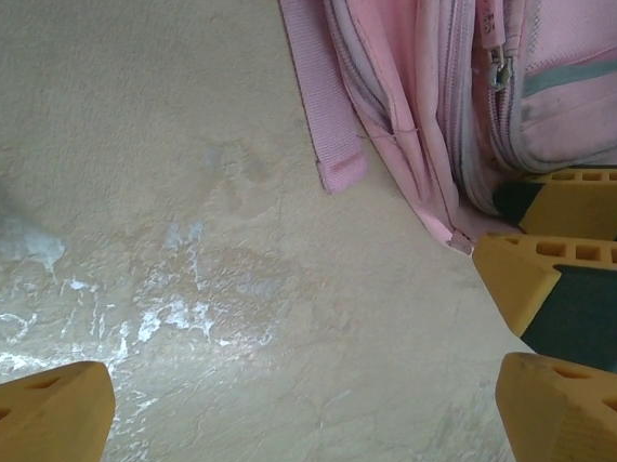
**Question:** At what distance from the camera does the surface at (91, 247) appear?
**Answer:** approximately 139 millimeters

**Question:** Could you check if the surface at (196, 69) is closer to the camera than 270 millimeters?
**Answer:** yes

**Question:** If you stretched a string from the surface at (498, 295) straight to the surface at (550, 280), how long would it be?
**Answer:** approximately 27 millimeters

**Question:** Length of the straight line joining the surface at (528, 274) and the surface at (196, 69)?
**Answer:** approximately 143 millimeters

**Question:** Tell me if the surface at (259, 36) is farther away than the surface at (560, 365).
**Answer:** yes

**Question:** Checking: how far is the surface at (91, 247) from the surface at (560, 365)?
**Answer:** approximately 136 millimeters

